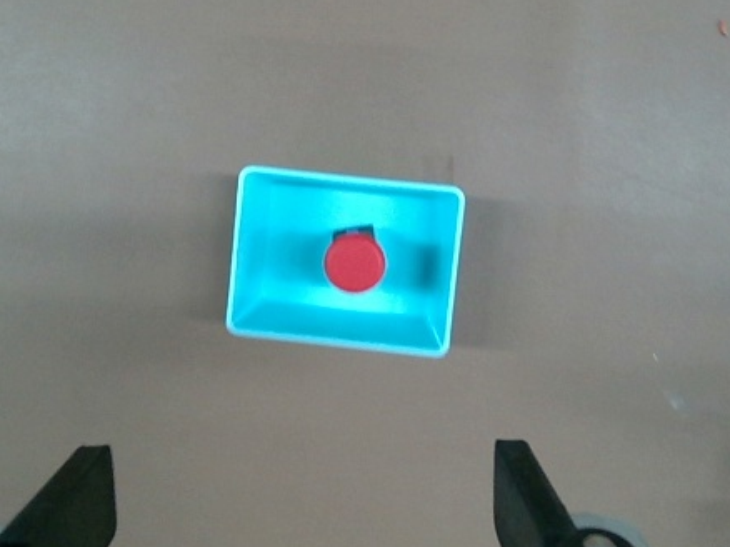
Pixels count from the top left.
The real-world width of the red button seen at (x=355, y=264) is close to 3.8 centimeters.
